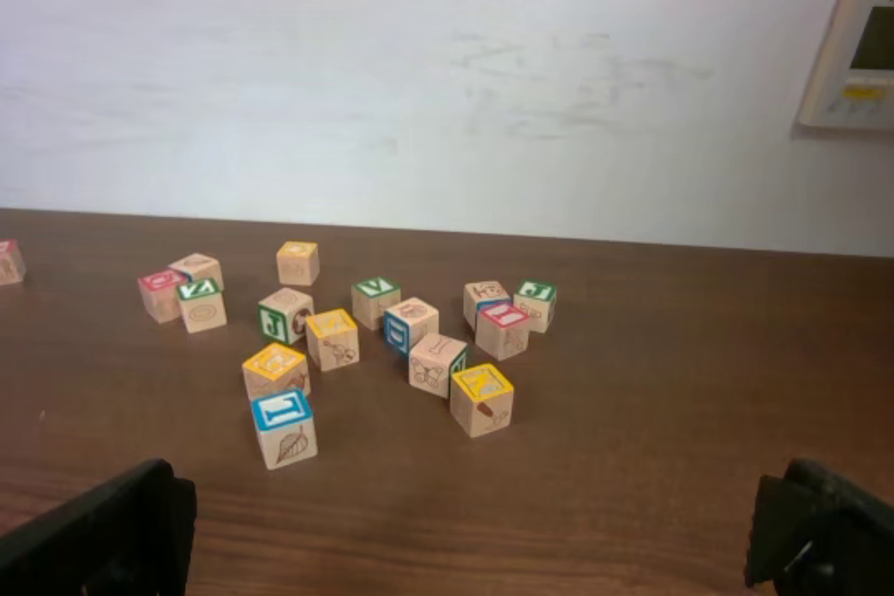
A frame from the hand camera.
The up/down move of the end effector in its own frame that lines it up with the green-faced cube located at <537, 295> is 11.0 cm down.
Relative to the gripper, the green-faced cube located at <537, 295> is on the right.
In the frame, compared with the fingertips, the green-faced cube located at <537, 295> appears higher.
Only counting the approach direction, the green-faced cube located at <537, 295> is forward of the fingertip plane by 32.8 cm.
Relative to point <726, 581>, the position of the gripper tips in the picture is higher.
